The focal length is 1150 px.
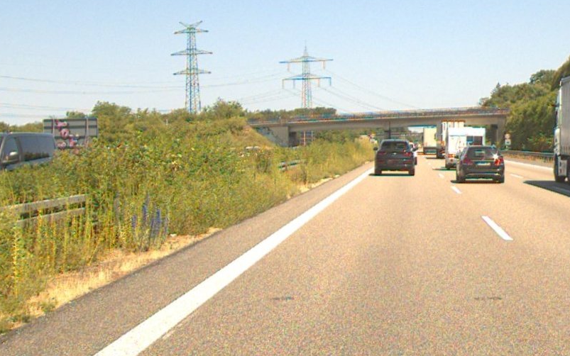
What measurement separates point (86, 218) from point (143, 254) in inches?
36.4

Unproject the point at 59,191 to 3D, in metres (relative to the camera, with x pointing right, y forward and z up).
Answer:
(-2.93, 15.56, -0.16)

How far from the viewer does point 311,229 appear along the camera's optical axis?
20834 millimetres

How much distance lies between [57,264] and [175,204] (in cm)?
571

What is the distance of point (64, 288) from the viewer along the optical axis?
12490 millimetres

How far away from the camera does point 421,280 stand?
13.0 meters

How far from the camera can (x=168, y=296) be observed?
11.7m

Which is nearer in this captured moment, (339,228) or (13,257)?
(13,257)

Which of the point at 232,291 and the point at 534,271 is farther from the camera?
the point at 534,271

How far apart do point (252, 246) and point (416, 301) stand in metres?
6.26

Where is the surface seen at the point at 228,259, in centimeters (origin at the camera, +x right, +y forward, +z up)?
(-73, 1538, -103)

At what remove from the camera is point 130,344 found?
9.03 meters

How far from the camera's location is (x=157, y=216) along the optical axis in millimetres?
18014

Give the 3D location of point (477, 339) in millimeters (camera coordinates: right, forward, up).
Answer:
(1527, 9064, -1229)

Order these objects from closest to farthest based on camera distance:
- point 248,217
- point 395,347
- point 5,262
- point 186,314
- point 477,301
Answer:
1. point 395,347
2. point 186,314
3. point 477,301
4. point 5,262
5. point 248,217

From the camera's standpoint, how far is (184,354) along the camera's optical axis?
28.4 ft

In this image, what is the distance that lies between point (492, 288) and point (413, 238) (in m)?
6.69

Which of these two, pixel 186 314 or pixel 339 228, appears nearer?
pixel 186 314

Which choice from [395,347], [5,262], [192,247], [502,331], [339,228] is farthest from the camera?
[339,228]

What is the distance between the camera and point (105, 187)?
17991mm

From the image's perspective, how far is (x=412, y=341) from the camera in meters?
8.90

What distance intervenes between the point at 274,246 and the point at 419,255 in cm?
250

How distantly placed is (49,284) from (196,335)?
291cm
